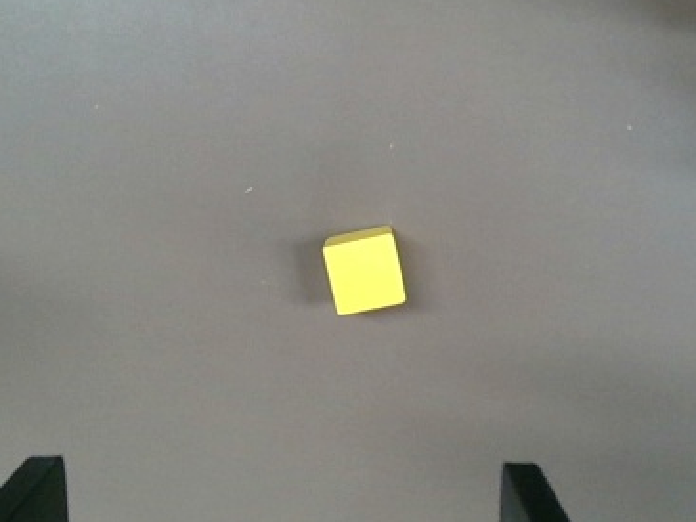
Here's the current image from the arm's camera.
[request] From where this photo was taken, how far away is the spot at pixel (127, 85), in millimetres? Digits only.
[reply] 543
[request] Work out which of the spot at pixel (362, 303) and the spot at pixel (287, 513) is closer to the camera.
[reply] spot at pixel (362, 303)
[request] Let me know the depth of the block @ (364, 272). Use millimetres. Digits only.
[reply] 514
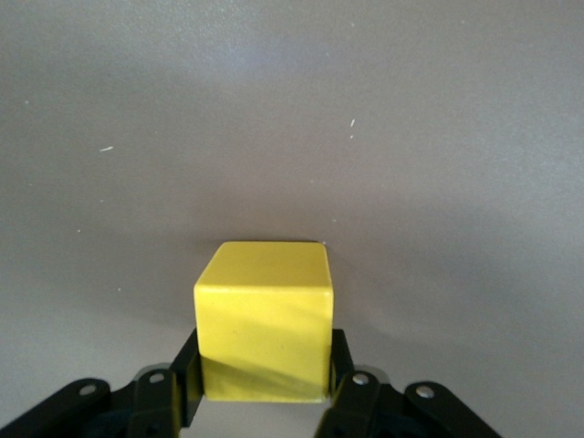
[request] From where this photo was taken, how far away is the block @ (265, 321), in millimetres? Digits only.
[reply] 130
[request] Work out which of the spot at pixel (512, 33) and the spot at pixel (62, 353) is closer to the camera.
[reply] spot at pixel (512, 33)
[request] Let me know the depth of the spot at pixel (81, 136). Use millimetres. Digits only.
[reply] 161
